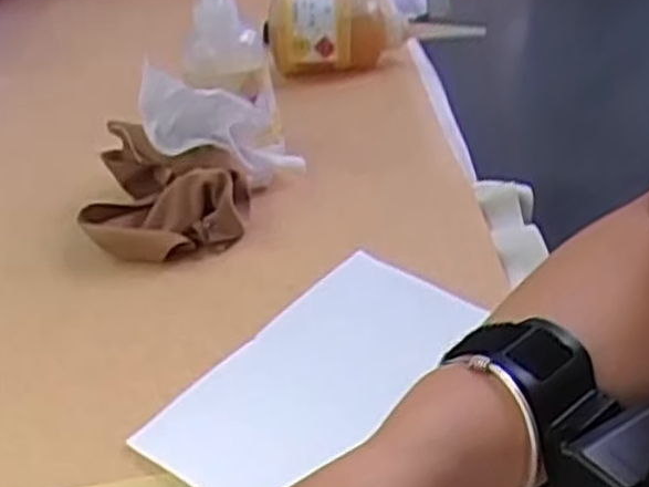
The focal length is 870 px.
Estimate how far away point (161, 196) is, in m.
0.562
